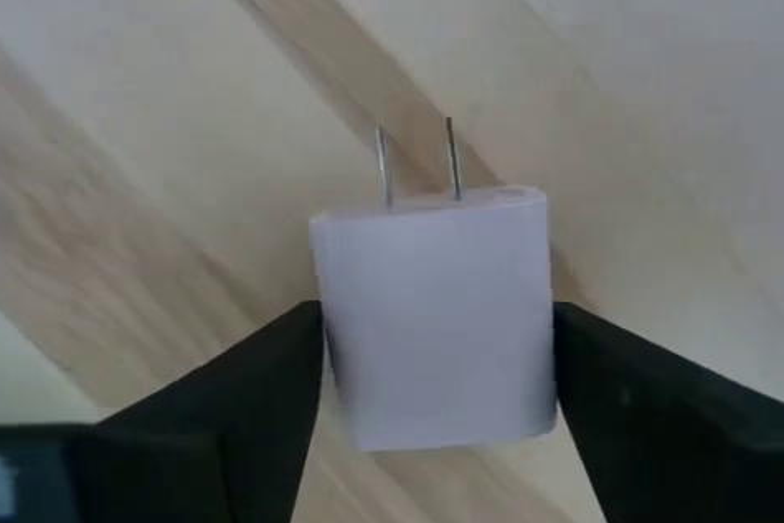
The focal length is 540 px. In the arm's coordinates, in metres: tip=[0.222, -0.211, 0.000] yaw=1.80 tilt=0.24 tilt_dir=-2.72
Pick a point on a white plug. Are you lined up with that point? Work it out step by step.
White plug: at (434, 315)
Going straight down, the gripper lands at: (441, 327)
Gap right in the picture ≈ -0.001 m
Gap up in the picture ≈ 0.007 m
Picture right, in the arm's axes = (cos(yaw), sin(yaw)) = (cos(1.80), sin(1.80)) = (-0.227, 0.974)
Picture up, in the arm's axes = (-sin(yaw), cos(yaw)) = (-0.974, -0.227)
Move = gap right · picture right + gap up · picture up = -0.001 · (-0.227, 0.974) + 0.007 · (-0.974, -0.227) = (-0.007, -0.003) m
Target = tip + move = (0.222, -0.211) + (-0.007, -0.003) = (0.215, -0.214) m
Length of the move = √((-0.007)² + (-0.003)²) = 0.008 m
Lined up (within 0.02 m)? 0.008 < 0.02, so yes
